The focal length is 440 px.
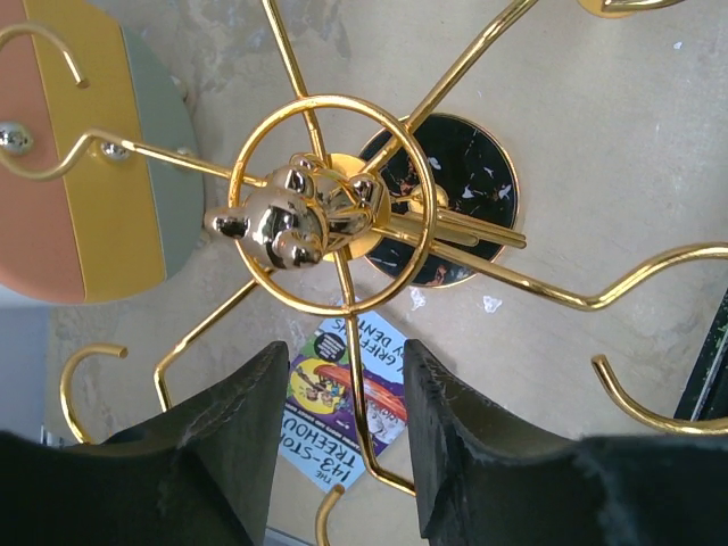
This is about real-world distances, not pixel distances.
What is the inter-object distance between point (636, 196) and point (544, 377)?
0.589 ft

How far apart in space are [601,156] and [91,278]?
415 millimetres

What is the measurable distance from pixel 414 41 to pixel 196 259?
31.8 centimetres

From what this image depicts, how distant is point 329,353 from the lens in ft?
1.459

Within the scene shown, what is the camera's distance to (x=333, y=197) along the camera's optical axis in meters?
0.116

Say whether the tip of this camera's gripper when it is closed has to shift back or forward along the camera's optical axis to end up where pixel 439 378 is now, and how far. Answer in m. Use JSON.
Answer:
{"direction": "back", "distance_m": 0.041}

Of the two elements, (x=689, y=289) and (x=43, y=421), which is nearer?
(x=689, y=289)

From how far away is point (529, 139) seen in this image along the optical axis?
0.384 metres

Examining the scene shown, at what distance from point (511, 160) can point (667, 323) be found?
7.72 inches

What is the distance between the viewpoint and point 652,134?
359mm

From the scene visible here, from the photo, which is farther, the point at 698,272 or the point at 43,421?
the point at 43,421

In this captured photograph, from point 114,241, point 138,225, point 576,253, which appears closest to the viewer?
point 114,241

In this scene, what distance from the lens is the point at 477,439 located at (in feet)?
0.227

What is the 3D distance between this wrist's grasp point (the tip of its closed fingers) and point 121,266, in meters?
0.273

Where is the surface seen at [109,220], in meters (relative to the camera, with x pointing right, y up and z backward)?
(-0.199, 0.043, -0.335)

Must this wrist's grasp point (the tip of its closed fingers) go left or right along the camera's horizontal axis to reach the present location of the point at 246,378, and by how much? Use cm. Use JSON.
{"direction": "left", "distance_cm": 2.2}

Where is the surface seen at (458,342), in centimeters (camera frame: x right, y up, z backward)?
(8.7, -6.4, -43.2)

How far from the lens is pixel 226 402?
0.092 meters

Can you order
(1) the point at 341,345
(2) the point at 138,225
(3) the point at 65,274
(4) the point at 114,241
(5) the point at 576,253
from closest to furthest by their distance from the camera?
(3) the point at 65,274
(4) the point at 114,241
(2) the point at 138,225
(5) the point at 576,253
(1) the point at 341,345

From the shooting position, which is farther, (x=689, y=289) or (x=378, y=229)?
(x=689, y=289)

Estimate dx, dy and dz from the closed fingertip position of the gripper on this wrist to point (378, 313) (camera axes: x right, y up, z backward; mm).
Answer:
(16, -10, -277)

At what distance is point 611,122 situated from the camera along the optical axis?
0.365 meters

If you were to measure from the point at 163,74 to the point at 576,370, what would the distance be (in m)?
0.469

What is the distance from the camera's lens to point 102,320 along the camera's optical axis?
21.38 inches

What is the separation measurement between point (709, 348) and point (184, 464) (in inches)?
17.66

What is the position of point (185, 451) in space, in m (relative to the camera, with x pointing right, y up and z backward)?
(-0.027, -0.025, -0.064)

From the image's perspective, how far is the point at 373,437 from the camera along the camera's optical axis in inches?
17.80
